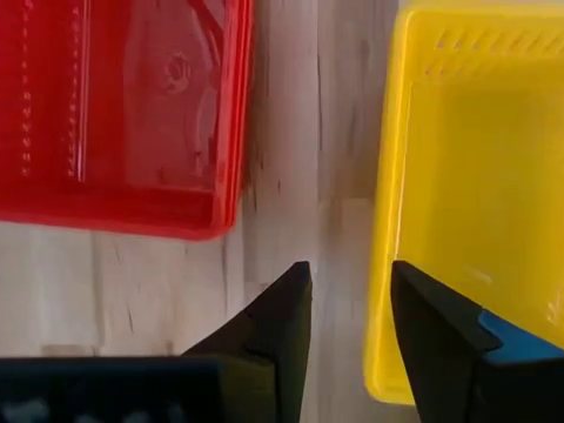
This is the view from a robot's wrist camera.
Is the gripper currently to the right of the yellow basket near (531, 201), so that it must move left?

no

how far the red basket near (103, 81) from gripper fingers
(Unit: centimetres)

around 20.0 centimetres

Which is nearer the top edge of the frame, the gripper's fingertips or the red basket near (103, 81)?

the red basket near (103, 81)

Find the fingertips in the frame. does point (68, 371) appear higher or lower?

lower

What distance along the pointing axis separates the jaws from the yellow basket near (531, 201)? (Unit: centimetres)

around 10.3 centimetres

